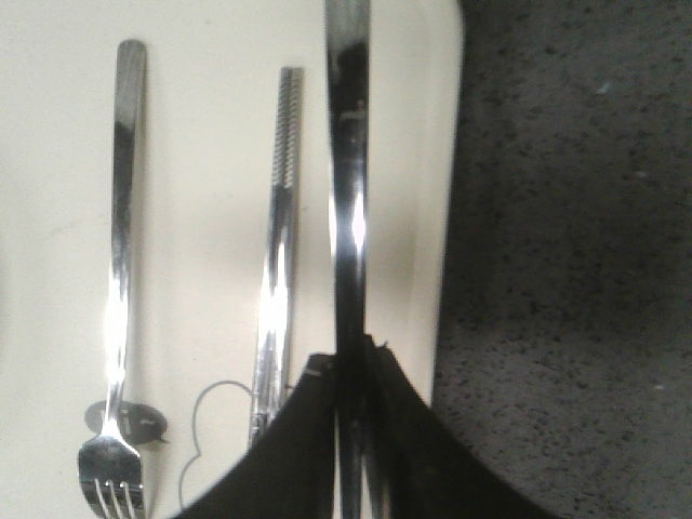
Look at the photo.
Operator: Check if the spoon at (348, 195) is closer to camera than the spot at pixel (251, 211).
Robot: yes
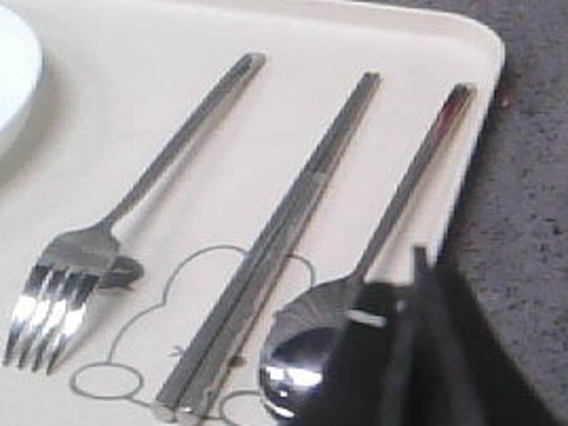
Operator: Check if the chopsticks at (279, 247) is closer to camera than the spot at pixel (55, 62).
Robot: yes
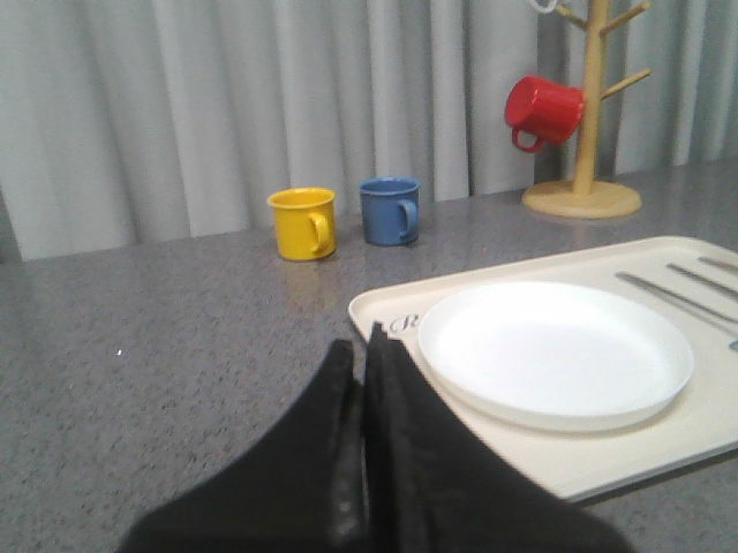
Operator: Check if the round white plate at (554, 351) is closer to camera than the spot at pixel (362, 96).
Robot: yes
